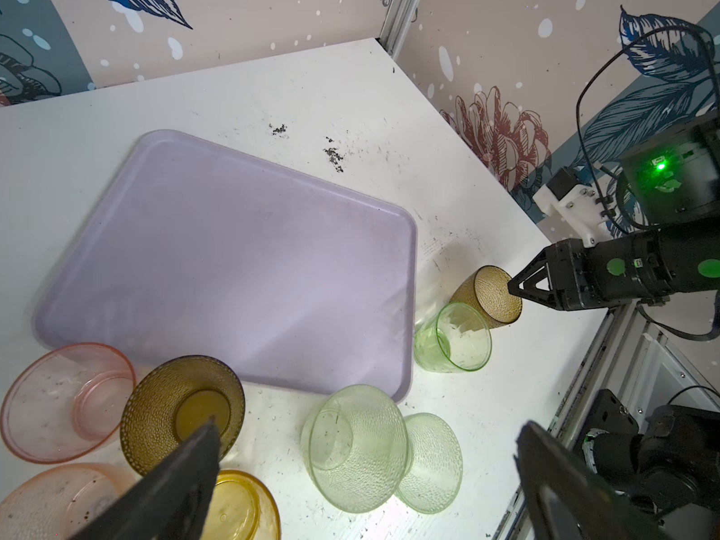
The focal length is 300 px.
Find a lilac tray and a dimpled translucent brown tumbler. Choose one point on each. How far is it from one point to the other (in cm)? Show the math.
Lilac tray: pixel (230, 259), depth ≈ 36.5 cm
Dimpled translucent brown tumbler: pixel (482, 293), depth ≈ 37.5 cm
Gap across the image ≈ 30.9 cm
Depth gap = 37.5 − 36.5 = 1.0 cm
Total distance = √(gap across the image² + depth gap²) = √(30.9² + 1.0²) = 30.9 cm
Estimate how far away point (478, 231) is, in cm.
53.1
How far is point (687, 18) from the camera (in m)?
0.38
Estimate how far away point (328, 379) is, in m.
0.35
